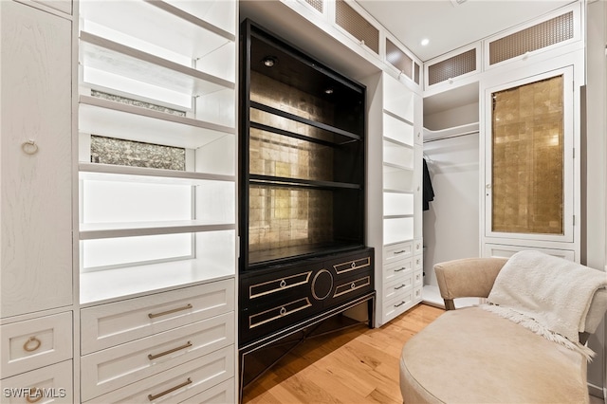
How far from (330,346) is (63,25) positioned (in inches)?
93.7

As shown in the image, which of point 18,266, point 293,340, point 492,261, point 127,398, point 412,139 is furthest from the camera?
point 412,139

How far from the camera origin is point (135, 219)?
1.44 metres

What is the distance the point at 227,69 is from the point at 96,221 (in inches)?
41.0

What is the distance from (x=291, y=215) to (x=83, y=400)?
1.71 m

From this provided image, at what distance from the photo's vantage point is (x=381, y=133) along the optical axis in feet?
7.63

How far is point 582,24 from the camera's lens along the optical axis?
1.99m

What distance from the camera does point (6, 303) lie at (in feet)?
2.70

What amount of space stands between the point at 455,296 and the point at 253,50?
2089 millimetres

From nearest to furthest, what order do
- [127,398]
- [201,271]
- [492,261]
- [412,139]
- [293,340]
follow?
[127,398]
[201,271]
[492,261]
[293,340]
[412,139]

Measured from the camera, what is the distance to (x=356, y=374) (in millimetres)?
1712

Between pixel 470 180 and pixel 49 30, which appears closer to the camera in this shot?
pixel 49 30

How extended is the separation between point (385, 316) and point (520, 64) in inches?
101

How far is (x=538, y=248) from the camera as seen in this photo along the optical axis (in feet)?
7.01

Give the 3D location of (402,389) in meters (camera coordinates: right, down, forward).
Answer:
(0.40, 0.76, 1.04)

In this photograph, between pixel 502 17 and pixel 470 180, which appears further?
pixel 470 180

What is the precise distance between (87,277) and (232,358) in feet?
2.70

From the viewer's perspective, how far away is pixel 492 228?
2.42 metres

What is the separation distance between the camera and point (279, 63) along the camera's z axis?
1.93m

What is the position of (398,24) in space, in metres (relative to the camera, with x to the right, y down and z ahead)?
(0.86, -1.60, 2.31)

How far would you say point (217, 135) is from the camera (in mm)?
1405

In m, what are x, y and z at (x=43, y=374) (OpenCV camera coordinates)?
(-0.89, 0.59, 0.88)

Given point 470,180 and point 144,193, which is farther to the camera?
point 470,180
